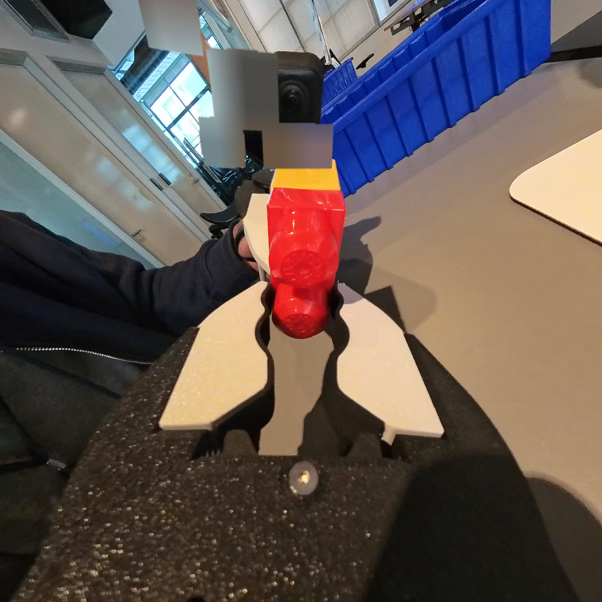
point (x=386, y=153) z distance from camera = 38.0 cm
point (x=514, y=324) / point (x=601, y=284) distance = 4.5 cm
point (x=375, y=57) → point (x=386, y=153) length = 571.6 cm
